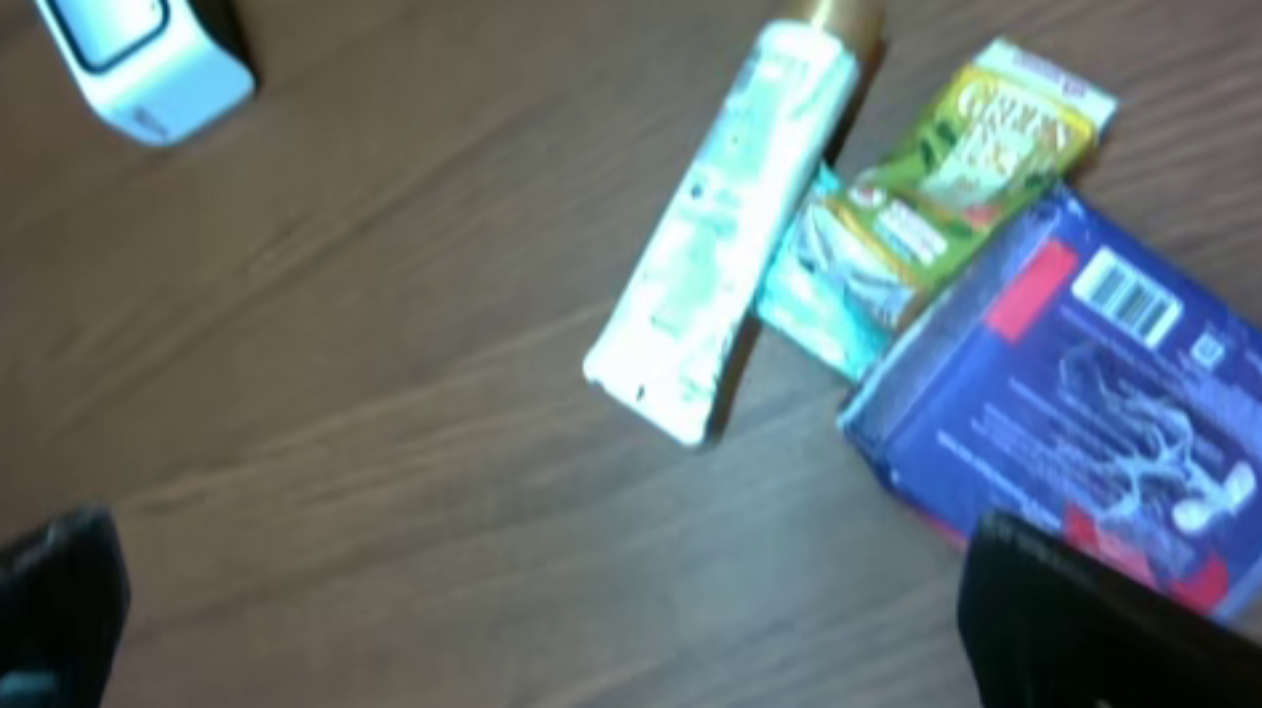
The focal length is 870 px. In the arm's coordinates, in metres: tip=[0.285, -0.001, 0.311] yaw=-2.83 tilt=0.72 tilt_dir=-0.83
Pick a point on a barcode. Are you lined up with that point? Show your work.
Barcode: pixel (1116, 291)
Going straight down, the gripper lands at: (787, 461)
Offset right in the picture ≈ 0.120 m
Offset up in the picture ≈ 0.061 m
Picture right, in the arm's axes = (cos(yaw), sin(yaw)) = (cos(-2.83), sin(-2.83)) = (-0.952, -0.307)
Picture up, in the arm's axes = (-sin(yaw), cos(yaw)) = (0.307, -0.952)
Move = offset right × picture right + offset up × picture up = 0.120 × (-0.952, -0.307) + 0.061 × (0.307, -0.952) = (-0.096, -0.095) m
Goal = tip + move = (0.285, -0.001) + (-0.096, -0.095) = (0.189, -0.096) m
Length of the move = √((-0.096)² + (-0.095)²) = 0.135 m
Lined up (within 0.02 m)? 0.135 ≥ 0.02, so no
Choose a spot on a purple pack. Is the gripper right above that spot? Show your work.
Purple pack: pixel (1082, 403)
Going straight down, the gripper lands at: (787, 461)
Offset right in the picture ≈ 0.104 m
Offset up in the picture ≈ 0.023 m
Picture right, in the arm's axes = (cos(yaw), sin(yaw)) = (cos(-2.83), sin(-2.83)) = (-0.952, -0.307)
Picture up, in the arm's axes = (-sin(yaw), cos(yaw)) = (0.307, -0.952)
Move = offset right × picture right + offset up × picture up = 0.104 × (-0.952, -0.307) + 0.023 × (0.307, -0.952) = (-0.092, -0.054) m
Goal = tip + move = (0.285, -0.001) + (-0.092, -0.054) = (0.193, -0.055) m
Length of the move = √((-0.092)² + (-0.054)²) = 0.107 m
Lined up (within 0.02 m)? 0.107 ≥ 0.02, so no
